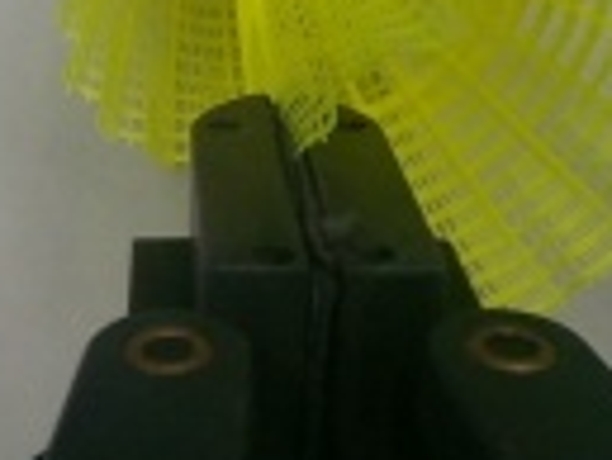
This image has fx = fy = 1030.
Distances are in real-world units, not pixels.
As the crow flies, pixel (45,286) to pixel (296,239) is 7.8cm.
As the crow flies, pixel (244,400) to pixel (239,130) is 4.5cm.
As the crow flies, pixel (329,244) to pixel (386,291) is 0.7cm.
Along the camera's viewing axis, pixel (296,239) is 8.5cm out.
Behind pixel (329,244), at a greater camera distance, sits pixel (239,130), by 2.4cm.
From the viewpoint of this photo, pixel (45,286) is 15.2cm away.
